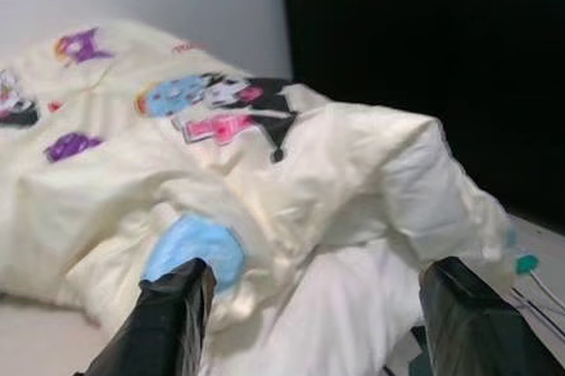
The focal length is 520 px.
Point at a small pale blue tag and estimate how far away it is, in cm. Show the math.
Position in the image: (193, 236)
Opposite edges: (156, 245), (245, 258)
Size in pixels = sqrt((245 - 156)^2 + (258 - 245)^2) = 90 px
Actual size ≈ 7.8 cm
Distance from the camera = focal length * actual size / size in pixels = 520 * 7.8 / 90 = 45.1 cm
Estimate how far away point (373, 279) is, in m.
0.568
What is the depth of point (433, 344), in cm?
9.8
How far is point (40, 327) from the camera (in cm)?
55.5
